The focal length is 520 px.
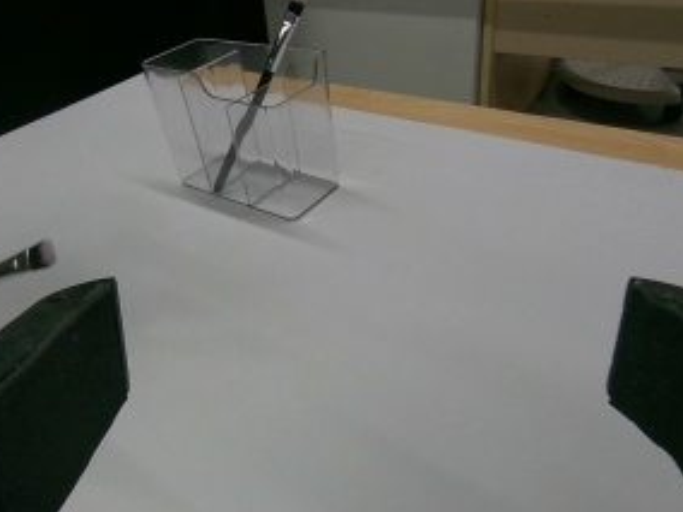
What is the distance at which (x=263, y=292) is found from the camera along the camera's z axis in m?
0.314

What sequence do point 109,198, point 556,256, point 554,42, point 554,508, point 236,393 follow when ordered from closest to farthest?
point 554,508, point 236,393, point 556,256, point 109,198, point 554,42

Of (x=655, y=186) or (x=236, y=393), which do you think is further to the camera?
(x=655, y=186)

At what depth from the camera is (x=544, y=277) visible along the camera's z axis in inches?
11.91

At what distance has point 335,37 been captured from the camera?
1.667 metres

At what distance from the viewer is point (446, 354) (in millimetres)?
264

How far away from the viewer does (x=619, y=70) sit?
177.0cm

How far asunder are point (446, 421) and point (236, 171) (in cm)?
22.8

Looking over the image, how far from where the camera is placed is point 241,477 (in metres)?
0.220

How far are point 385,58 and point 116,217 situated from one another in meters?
1.388

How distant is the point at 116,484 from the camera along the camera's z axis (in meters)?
0.221

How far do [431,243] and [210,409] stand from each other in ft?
0.557

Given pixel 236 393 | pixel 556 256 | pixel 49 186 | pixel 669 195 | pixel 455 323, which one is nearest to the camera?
pixel 236 393

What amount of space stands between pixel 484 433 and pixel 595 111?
187.0cm

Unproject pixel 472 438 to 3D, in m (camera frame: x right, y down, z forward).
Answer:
(0.056, 0.079, 0.226)

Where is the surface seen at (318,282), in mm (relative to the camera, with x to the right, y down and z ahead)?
(-14, 16, 316)

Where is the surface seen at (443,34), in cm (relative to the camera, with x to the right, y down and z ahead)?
(28.6, -62.2, 148.8)

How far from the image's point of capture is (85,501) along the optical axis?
0.216 metres

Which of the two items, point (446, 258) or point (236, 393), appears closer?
point (236, 393)

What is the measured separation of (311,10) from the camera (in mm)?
1661

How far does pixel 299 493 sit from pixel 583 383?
0.452 feet

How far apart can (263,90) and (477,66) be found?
1.290 metres

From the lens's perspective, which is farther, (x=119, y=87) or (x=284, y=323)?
(x=119, y=87)
